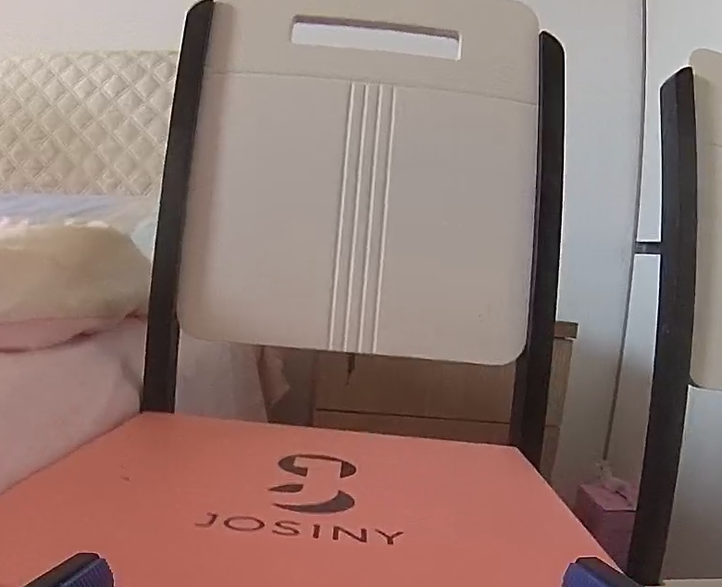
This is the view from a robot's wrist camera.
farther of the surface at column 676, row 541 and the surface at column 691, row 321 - the surface at column 676, row 541
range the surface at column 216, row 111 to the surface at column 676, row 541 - 103.2 cm
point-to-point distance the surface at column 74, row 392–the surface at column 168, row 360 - 10.5 cm
